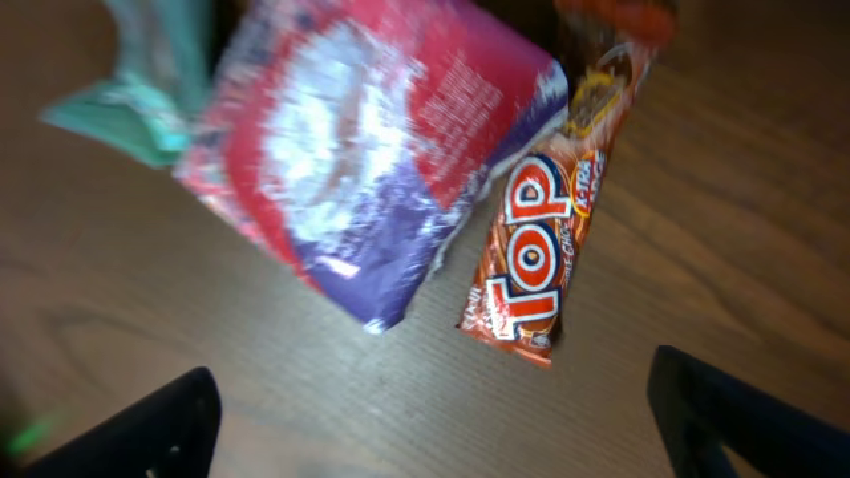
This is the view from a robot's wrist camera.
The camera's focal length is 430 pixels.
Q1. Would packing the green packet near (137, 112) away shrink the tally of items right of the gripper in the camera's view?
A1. No.

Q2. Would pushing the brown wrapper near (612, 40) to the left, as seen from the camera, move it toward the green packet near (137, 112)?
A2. Yes.

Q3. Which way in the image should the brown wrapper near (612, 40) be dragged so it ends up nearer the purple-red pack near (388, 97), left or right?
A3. Left.

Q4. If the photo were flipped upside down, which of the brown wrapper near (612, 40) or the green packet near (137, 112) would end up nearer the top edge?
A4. The green packet.

